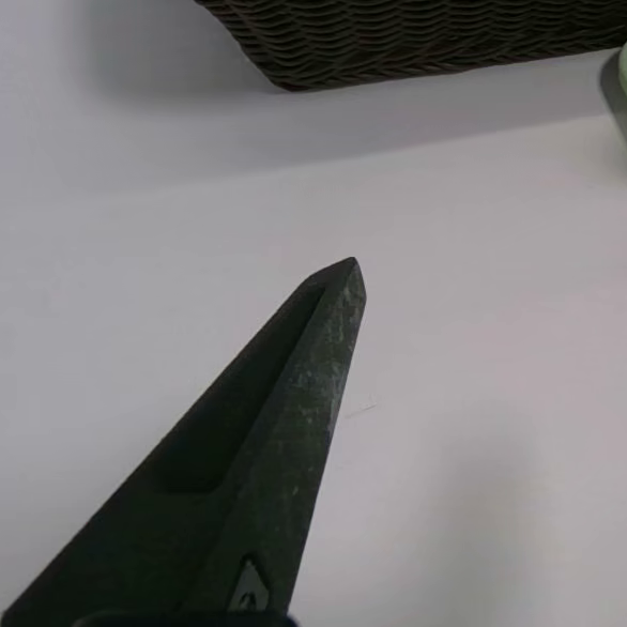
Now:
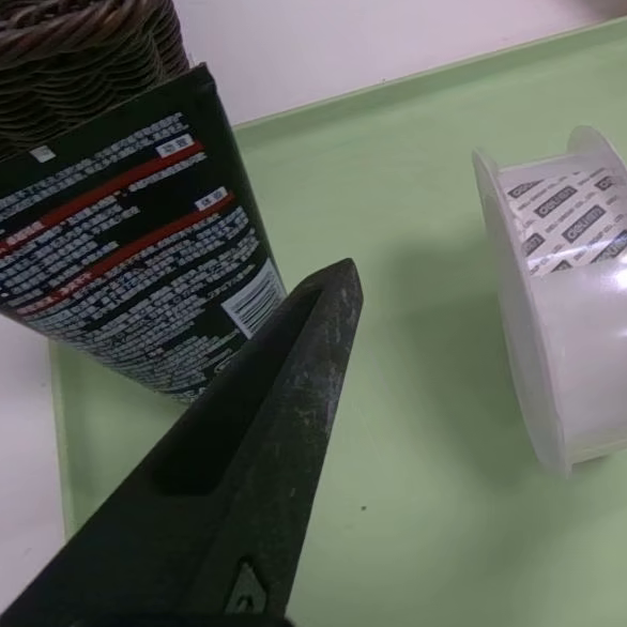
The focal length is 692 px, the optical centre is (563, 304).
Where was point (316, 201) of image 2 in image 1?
out of view
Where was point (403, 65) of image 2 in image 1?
out of view
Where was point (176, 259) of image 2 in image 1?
out of view
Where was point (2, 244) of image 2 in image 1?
out of view
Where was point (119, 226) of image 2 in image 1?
out of view
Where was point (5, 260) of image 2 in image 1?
out of view
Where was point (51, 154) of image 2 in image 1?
out of view
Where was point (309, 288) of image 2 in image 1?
on the gripper
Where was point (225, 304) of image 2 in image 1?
out of view
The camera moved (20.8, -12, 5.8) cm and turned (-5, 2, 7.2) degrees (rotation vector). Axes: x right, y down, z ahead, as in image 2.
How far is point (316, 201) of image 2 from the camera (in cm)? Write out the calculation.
In image 1: out of view, so can't triangulate
Estimated depth ≈ 29.9 cm
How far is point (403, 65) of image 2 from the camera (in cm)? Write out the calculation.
In image 1: out of view, so can't triangulate
Estimated depth ≈ 34.5 cm
